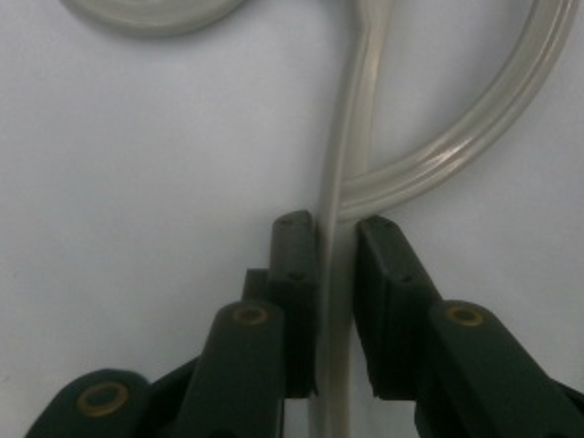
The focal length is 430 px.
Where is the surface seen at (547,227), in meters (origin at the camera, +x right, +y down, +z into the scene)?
(0.067, 0.002, 0.111)

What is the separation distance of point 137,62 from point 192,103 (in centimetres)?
1.8

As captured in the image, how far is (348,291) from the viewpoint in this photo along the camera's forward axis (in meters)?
0.092

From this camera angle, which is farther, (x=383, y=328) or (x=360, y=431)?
(x=360, y=431)

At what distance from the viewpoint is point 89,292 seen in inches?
4.34

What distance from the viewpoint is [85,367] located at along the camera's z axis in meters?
0.110

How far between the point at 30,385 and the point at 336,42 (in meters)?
0.119

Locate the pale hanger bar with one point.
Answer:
[332,190]

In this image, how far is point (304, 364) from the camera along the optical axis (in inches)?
2.84

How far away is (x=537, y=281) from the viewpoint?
11.1 cm

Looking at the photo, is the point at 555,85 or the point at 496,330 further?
the point at 555,85

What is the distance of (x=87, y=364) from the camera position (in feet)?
0.361

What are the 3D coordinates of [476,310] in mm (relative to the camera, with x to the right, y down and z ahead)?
(29, 15, 68)

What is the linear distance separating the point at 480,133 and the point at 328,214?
0.145 ft

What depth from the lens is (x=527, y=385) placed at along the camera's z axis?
0.053 meters

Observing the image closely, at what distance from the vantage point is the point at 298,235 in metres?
0.084

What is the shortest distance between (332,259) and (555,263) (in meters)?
0.063

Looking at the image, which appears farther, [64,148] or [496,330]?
[64,148]
